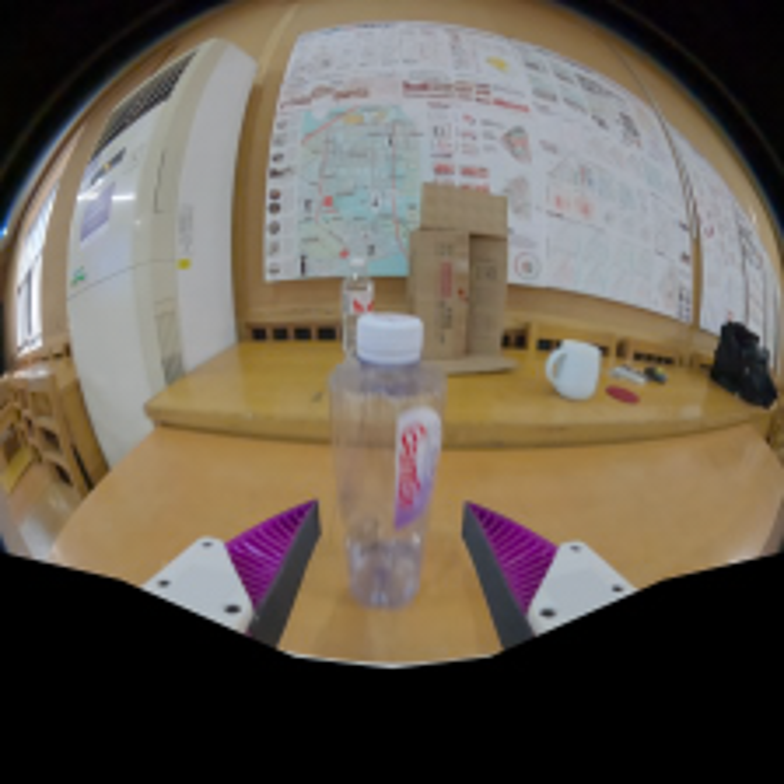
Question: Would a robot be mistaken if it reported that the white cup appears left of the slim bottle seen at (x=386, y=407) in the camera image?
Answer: Yes

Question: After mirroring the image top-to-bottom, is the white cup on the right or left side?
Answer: Right

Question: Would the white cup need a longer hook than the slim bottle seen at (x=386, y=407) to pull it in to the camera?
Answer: Yes

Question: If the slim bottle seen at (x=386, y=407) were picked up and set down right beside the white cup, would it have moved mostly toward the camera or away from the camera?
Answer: Away from the camera

